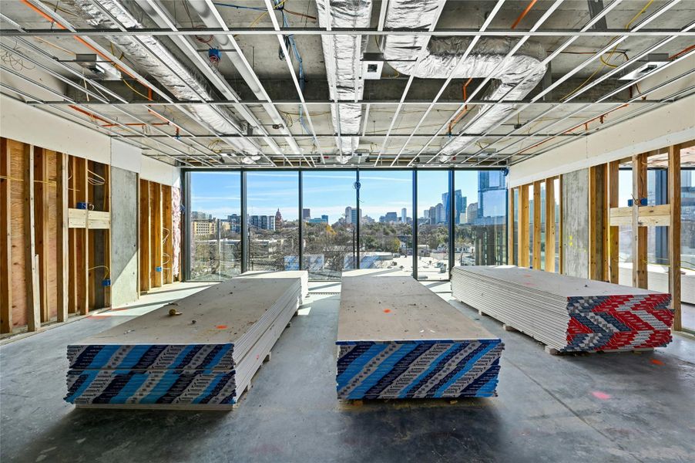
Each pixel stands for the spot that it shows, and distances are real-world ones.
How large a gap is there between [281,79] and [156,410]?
173 inches

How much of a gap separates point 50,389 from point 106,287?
138 inches

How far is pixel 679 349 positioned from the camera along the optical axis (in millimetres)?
3684

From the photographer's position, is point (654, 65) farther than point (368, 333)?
Yes

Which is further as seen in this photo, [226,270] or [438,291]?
[226,270]

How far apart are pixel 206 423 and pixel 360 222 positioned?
6.53m

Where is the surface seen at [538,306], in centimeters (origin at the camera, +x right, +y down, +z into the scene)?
(268, 106, 396)

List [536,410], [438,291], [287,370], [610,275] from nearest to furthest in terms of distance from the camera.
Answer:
[536,410]
[287,370]
[610,275]
[438,291]

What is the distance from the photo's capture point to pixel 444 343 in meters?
2.55

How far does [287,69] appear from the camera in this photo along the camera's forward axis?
4078 mm

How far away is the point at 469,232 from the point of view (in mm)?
8523

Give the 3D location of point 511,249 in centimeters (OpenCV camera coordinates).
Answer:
(477, 53, 821)

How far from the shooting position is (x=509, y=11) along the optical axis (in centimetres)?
299

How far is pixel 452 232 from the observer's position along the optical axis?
8422 millimetres

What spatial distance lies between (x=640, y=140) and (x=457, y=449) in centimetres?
579

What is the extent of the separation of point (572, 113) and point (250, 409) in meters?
6.07

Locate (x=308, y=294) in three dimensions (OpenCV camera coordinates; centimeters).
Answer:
(-96, 155, 695)

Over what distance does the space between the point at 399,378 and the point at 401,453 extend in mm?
590

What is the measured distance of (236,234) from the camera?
8555 millimetres

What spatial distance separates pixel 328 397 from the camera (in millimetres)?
2730

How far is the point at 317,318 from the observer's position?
515cm

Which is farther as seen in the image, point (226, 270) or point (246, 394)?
point (226, 270)

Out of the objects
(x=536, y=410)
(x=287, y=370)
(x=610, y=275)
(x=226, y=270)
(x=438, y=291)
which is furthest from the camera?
(x=226, y=270)
